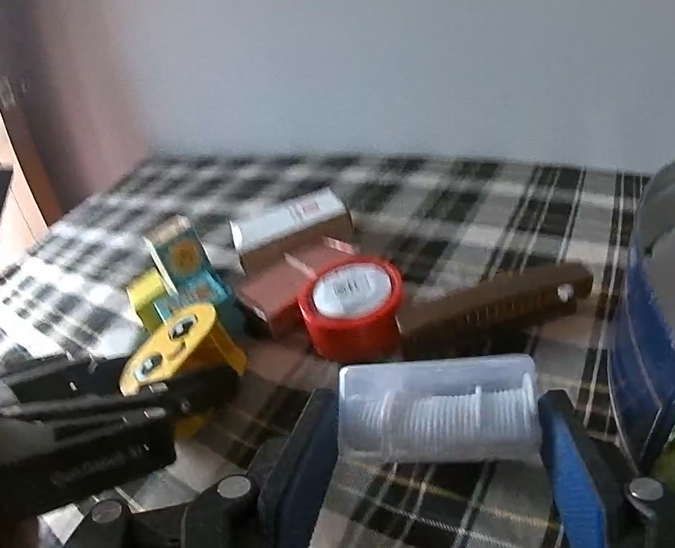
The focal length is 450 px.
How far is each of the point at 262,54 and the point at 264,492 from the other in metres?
0.445

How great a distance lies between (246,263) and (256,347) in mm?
67

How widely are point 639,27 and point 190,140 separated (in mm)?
519

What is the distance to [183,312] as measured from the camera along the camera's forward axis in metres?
0.229

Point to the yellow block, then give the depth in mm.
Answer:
[171, 350], 205 mm

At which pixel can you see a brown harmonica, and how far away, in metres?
(499, 306), 0.190 metres

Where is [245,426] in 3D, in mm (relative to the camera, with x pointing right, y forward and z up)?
(-46, 203, -70)

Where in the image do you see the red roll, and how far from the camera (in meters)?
[349,317], 0.208 meters

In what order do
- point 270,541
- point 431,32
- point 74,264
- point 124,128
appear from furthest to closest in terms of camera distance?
point 124,128, point 74,264, point 431,32, point 270,541

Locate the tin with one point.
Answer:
(653, 380)

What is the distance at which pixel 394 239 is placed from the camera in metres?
0.299

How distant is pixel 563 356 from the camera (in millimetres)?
186

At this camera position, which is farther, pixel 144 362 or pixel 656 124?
pixel 656 124

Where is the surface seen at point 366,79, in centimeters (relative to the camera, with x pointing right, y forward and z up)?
(2.0, 38.4, 17.6)

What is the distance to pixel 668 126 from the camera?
0.261m

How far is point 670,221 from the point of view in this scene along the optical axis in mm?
213

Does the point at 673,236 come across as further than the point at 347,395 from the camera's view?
Yes

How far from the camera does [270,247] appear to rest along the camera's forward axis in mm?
291

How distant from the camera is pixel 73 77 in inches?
25.58

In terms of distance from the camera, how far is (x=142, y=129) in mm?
606

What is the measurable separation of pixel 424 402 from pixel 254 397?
122 millimetres

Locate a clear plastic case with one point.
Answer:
[440,417]
